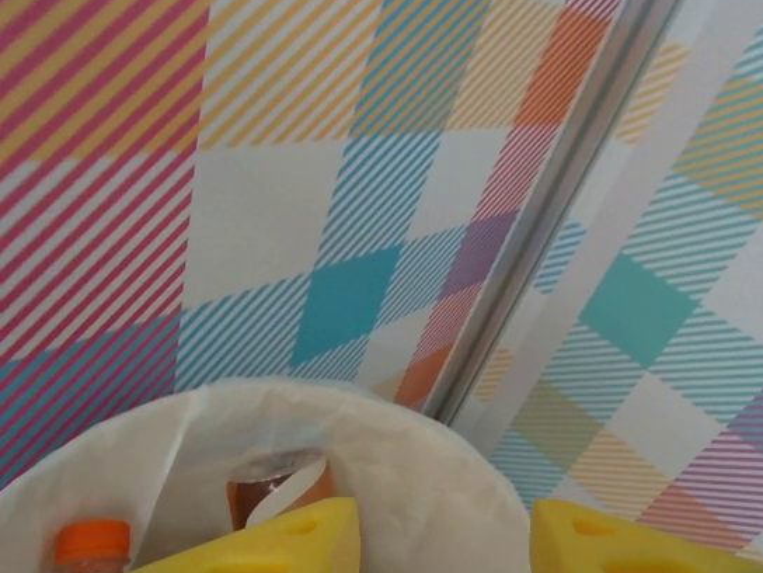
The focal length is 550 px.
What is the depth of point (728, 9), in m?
0.42
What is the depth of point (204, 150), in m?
0.23
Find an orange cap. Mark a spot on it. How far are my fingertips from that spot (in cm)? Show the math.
Where the fingertips would meet: pixel (445, 527), depth: about 9.3 cm
Orange cap: pixel (91, 538), depth: about 26.0 cm
Ahead = object depth - fingertip depth = 26.0 - 9.3 = 16.7 cm
Right of the fingertips: about -16.7 cm
Down from the fingertips: about 6.9 cm
Total distance = sqrt(ahead^2 + right^2 + down^2) = sqrt(16.7^2 + (-16.7)^2 + 6.9^2) = 24.6 cm
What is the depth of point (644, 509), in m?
0.60
